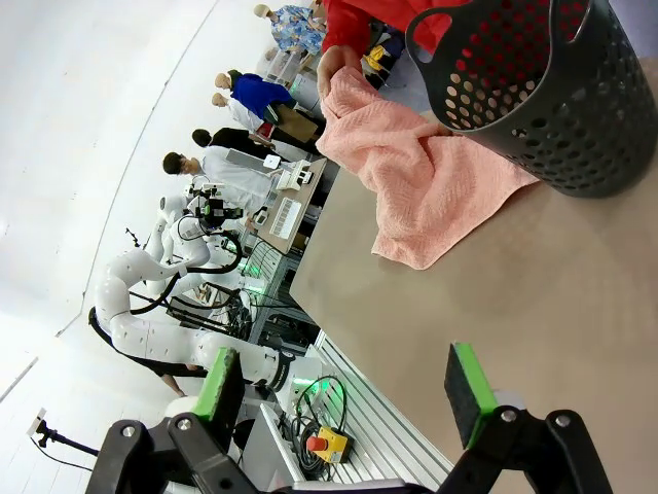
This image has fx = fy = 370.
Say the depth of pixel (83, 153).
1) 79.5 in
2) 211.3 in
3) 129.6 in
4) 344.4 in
3)
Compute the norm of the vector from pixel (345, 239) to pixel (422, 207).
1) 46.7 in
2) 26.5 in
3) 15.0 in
3)
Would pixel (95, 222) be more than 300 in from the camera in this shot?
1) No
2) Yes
1)
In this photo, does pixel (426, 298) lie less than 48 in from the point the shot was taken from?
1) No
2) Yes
2)
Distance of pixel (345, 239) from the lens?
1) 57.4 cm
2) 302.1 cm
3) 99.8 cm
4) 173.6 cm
3)
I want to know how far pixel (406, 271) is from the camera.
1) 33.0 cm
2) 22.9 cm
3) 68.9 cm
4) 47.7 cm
3)
